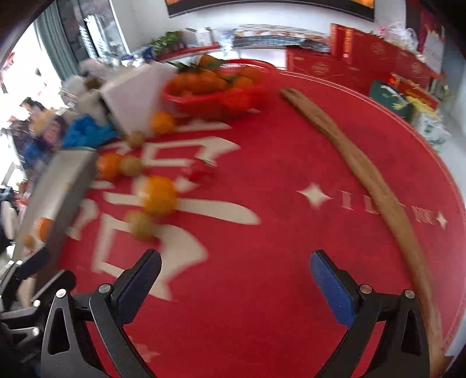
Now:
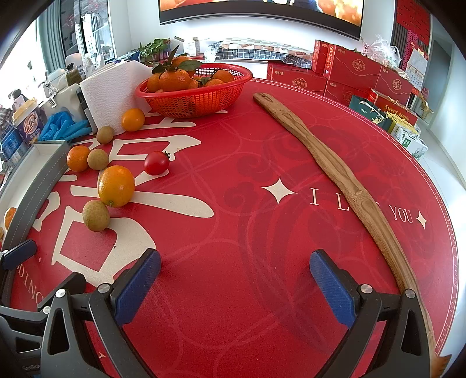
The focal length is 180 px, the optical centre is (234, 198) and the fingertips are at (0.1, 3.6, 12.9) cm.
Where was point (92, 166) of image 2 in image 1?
[126, 174]
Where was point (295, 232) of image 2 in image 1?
[329, 236]
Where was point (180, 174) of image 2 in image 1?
[221, 180]
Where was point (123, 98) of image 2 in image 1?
[149, 101]
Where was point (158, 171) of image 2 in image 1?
[199, 178]
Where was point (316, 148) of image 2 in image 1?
[346, 149]
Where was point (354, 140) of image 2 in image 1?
[380, 136]
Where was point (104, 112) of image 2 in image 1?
[130, 117]
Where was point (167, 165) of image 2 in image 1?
[207, 172]
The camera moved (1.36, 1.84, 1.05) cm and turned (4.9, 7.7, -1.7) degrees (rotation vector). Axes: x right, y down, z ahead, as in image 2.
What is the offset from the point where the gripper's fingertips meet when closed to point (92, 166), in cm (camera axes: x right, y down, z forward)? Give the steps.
Match in image 1: (126, 174)
Lens distortion: too large to triangulate
Estimated depth ≈ 15.2 cm
Right of the camera ≈ -15.9 cm
Down from the camera ≈ -3.5 cm
Offset = (right, down, depth) − fingertips = (-15.9, -3.5, 15.2) − (0.1, 3.6, 12.9) = (-16.0, -7.1, 2.3) cm
Would the fingertips close on that exact spot? no
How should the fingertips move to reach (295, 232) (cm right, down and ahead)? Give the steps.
Match in image 1: (329, 236)
Lens distortion: too large to triangulate
Estimated depth ≈ 12.3 cm
Right of the camera ≈ 4.4 cm
Down from the camera ≈ 2.5 cm
Offset = (right, down, depth) − fingertips = (4.4, 2.5, 12.3) − (0.1, 3.6, 12.9) = (4.3, -1.1, -0.6) cm
Would the fingertips close on that exact spot? maybe
